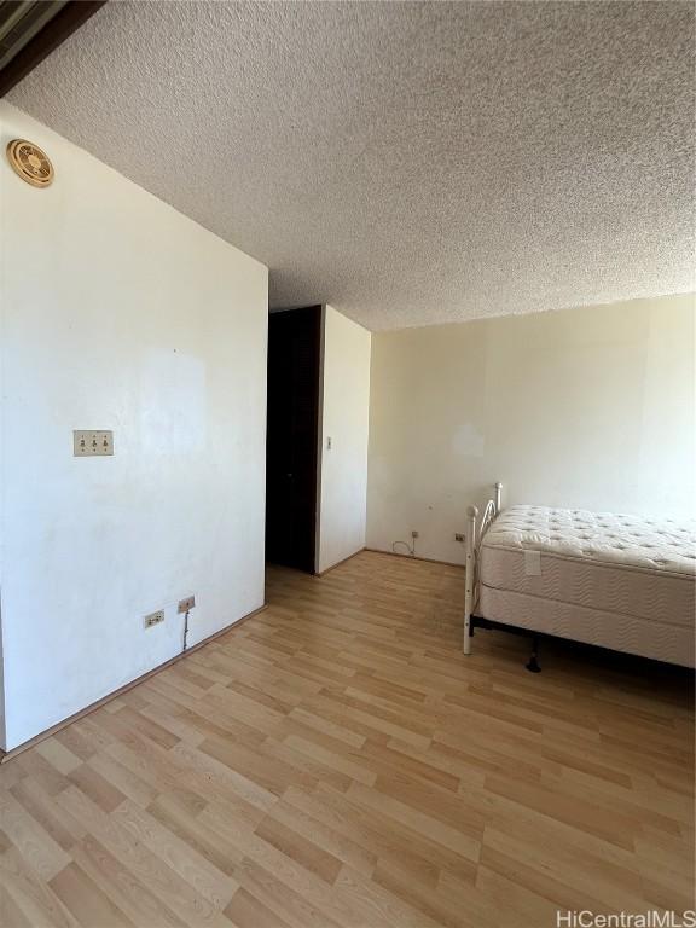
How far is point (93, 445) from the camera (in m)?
1.57
